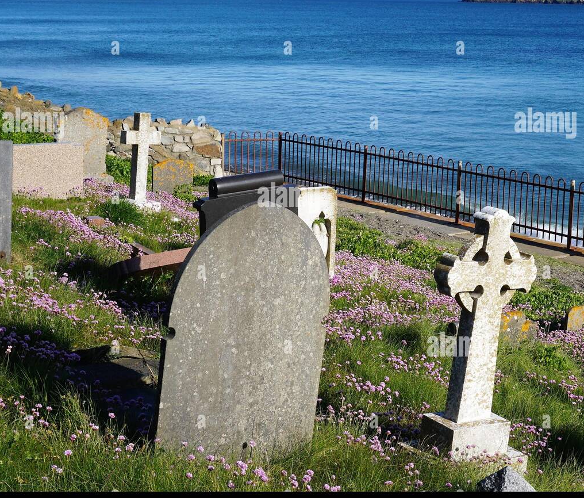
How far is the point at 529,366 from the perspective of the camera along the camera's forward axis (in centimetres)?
753

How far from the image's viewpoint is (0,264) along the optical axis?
7.17 m

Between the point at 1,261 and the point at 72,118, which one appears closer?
the point at 1,261

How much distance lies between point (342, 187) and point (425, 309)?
1076 centimetres

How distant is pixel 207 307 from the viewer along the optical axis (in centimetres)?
424

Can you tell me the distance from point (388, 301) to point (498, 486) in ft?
16.4

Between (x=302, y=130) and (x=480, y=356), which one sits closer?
(x=480, y=356)

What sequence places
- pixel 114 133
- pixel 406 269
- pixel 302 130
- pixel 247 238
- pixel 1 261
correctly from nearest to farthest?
pixel 247 238
pixel 1 261
pixel 406 269
pixel 114 133
pixel 302 130

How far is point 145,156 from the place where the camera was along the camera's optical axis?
12.3m

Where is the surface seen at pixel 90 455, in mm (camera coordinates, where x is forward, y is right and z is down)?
(3933, -988, 1012)

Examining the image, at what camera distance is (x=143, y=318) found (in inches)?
272

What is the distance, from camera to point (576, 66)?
73.5 meters

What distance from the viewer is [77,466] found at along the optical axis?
3.81 m

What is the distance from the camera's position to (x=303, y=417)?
476 centimetres

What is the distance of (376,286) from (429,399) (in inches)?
135

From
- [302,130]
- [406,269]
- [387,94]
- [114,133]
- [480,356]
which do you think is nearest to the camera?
[480,356]

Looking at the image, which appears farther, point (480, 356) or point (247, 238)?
point (480, 356)

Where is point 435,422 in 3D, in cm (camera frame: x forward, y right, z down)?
(531, 95, 115)

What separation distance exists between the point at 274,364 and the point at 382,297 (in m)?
4.52

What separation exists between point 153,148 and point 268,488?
15728 millimetres

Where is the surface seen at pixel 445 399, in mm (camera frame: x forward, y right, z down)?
(6074, 1160, 1142)

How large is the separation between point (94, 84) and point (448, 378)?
49156 millimetres

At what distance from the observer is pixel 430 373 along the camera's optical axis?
21.6 ft
